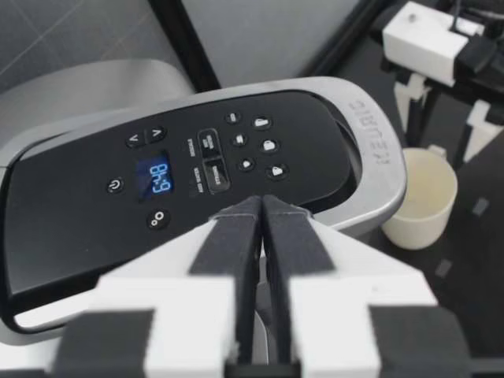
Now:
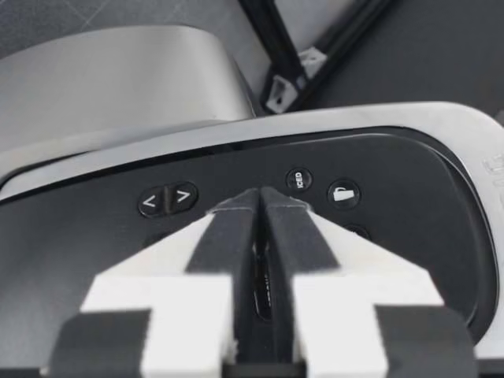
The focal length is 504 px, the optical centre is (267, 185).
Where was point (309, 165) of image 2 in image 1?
[239, 110]
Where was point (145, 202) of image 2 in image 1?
[131, 139]
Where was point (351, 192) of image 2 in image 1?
[266, 121]
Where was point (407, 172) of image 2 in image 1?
[301, 109]
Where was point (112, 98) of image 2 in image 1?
[106, 97]
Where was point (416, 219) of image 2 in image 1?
[308, 132]
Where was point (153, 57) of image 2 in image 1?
[134, 77]
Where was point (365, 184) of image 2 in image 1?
[275, 117]
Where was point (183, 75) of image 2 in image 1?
[155, 86]
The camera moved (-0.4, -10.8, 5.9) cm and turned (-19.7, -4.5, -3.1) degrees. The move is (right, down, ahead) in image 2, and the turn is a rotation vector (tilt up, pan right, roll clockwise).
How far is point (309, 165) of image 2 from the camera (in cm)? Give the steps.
Match in image 1: (239, 110)
Lens distortion: small
With the camera's turn undone = (239, 110) rotated by (19.7, 4.5, 3.1) degrees = (288, -85)
Shift in y = -85 - 165 = -250 px
Pixels from centre = -85 - 185 = -270 px
Depth = (focal length · move down - pixels from centre · move ahead) / shift = (504 · (-10.8) - (-270) · 5.9) / (-250) = (-5443.2 - (-1593)) / (-250) = -3850.2 / (-250) = 15.4 cm
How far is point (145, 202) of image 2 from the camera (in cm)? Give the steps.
Match in image 1: (131, 139)
Lens distortion: small
With the camera's turn undone = (131, 139) rotated by (19.7, 4.5, 3.1) degrees = (170, -54)
Shift in y = -54 - 202 = -256 px
Pixels from centre = -54 - 185 = -239 px
Depth = (focal length · move down - pixels from centre · move ahead) / shift = (504 · (-10.8) - (-239) · 5.9) / (-256) = (-5443.2 - (-1410.1)) / (-256) = -4033.1 / (-256) = 15.8 cm
